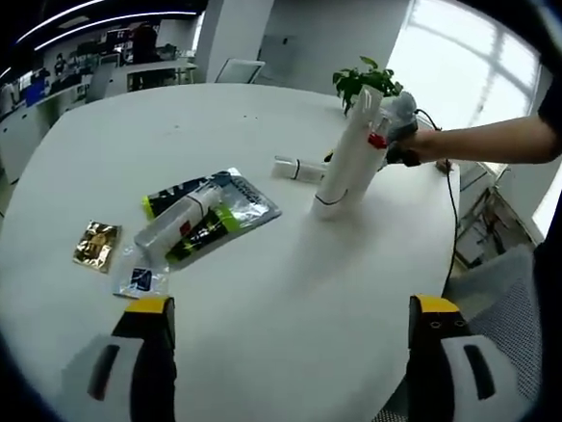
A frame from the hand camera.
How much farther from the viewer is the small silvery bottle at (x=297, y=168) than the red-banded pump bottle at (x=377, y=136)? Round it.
about 4 in

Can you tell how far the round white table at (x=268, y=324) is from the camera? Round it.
about 7 in

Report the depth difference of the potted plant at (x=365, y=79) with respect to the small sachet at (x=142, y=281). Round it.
about 22 in

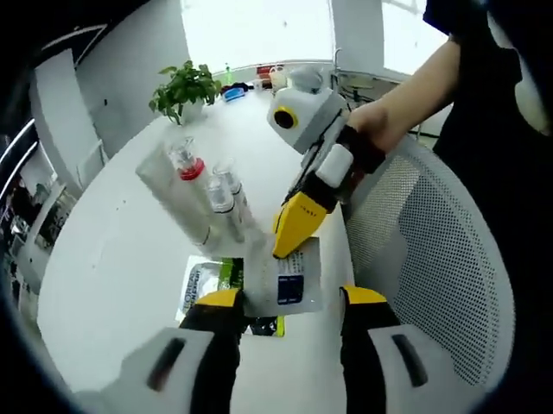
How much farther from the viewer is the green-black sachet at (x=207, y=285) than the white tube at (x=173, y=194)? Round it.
about 2 in

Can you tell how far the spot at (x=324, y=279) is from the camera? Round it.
about 9 in

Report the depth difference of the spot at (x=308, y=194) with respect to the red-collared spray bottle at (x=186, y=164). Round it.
about -3 in

